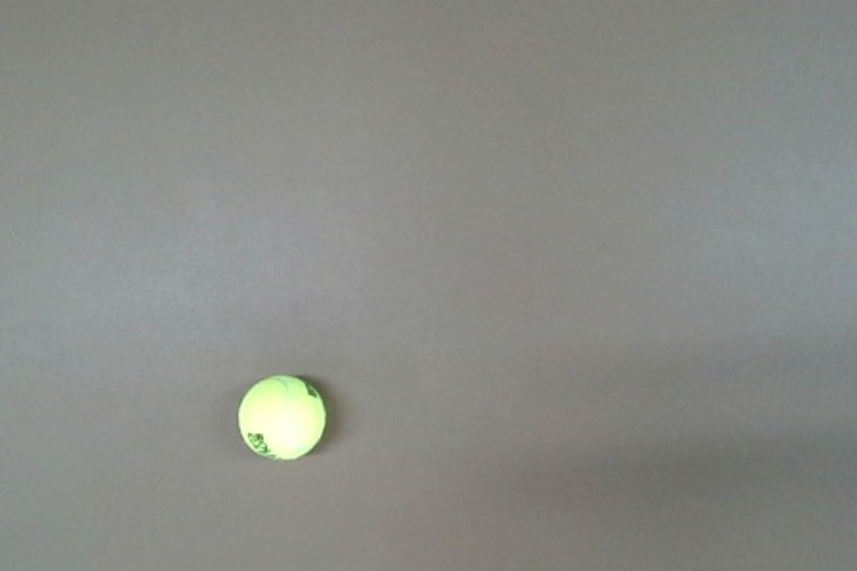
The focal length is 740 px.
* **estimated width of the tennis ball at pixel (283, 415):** 67 millimetres
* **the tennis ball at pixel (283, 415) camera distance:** 575 millimetres
